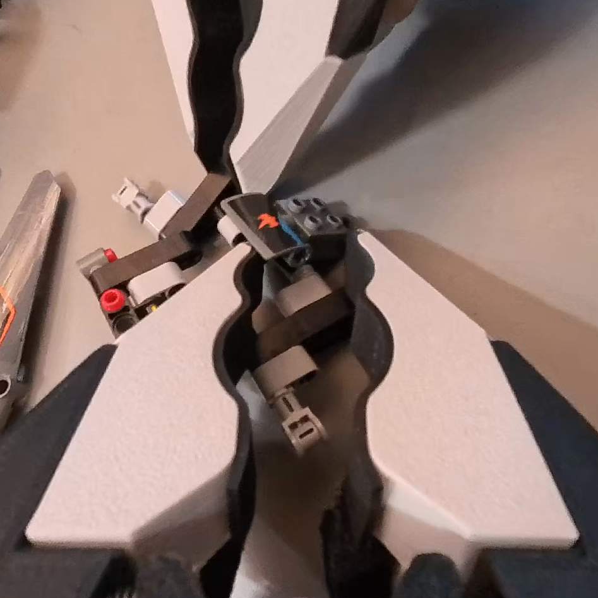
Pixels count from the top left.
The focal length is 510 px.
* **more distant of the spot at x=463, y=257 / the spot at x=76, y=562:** the spot at x=463, y=257
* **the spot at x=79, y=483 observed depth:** 69 mm
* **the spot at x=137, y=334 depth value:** 96 mm
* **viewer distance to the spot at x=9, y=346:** 164 mm
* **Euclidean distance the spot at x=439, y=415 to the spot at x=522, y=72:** 122 mm
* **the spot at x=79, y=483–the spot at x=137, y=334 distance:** 32 mm
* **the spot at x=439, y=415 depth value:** 79 mm
